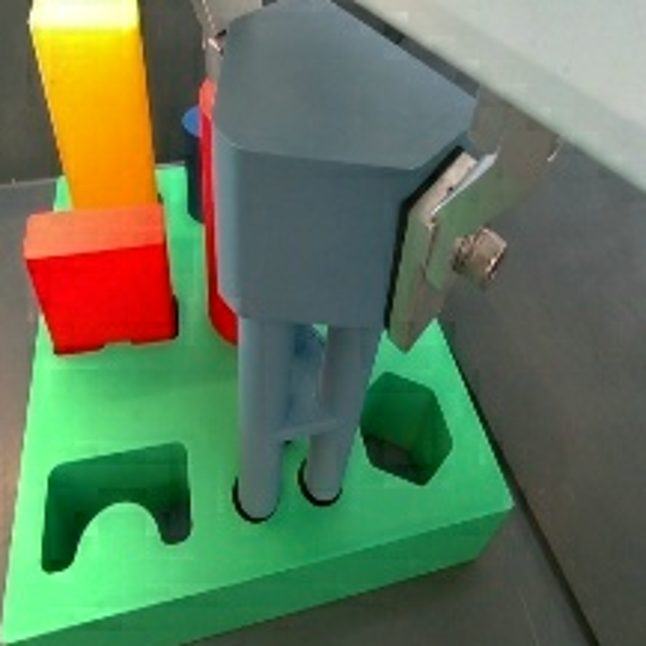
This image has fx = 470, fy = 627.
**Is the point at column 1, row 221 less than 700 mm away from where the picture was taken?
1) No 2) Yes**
2) Yes

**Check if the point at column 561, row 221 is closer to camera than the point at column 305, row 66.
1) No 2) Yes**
1) No

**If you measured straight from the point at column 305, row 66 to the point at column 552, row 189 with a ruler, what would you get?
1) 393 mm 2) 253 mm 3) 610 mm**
2) 253 mm

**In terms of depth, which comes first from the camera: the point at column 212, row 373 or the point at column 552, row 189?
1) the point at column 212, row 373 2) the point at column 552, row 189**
1) the point at column 212, row 373

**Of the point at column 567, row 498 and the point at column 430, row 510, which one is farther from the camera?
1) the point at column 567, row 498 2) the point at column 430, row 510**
1) the point at column 567, row 498

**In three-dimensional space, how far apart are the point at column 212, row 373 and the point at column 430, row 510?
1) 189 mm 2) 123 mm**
2) 123 mm

